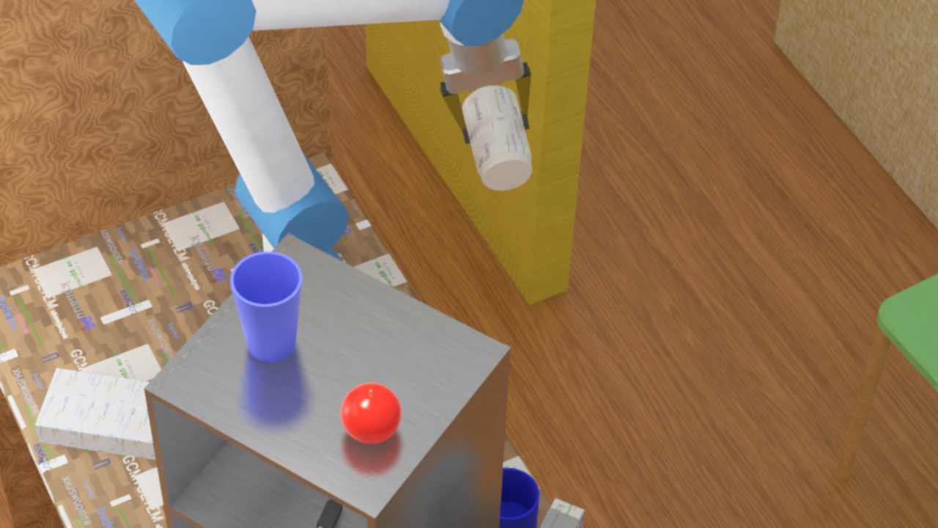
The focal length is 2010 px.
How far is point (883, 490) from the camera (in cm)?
360.4
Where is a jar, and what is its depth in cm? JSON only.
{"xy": [497, 138], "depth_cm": 271.3}
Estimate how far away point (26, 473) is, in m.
3.12
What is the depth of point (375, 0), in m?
2.37
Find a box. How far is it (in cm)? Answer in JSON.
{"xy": [96, 414], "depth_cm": 256.3}
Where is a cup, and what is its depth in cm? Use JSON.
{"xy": [268, 303], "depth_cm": 212.4}
